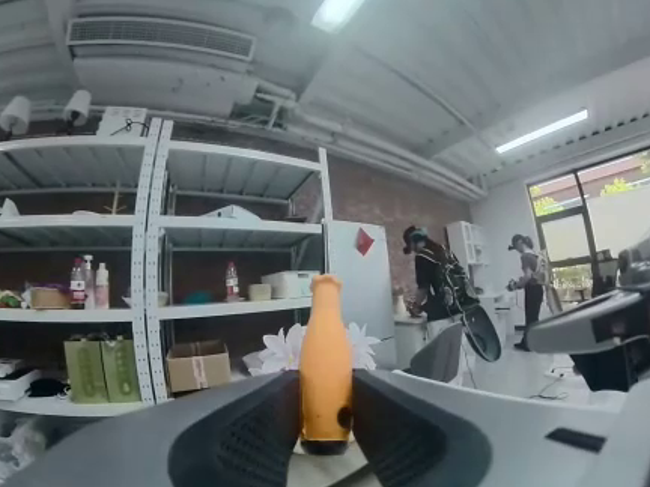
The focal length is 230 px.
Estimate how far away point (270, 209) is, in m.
1.846
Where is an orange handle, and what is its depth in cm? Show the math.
Pixel: (325, 373)
Edge pixels: (300, 364), (351, 364)
Apparent span = 351 - 300 = 51 px
True span ~ 2.4 cm
Depth = focal length * true span / apparent span = 230 * 2.4 / 51 = 10.8 cm
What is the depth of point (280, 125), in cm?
187.3
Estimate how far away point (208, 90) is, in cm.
134.6
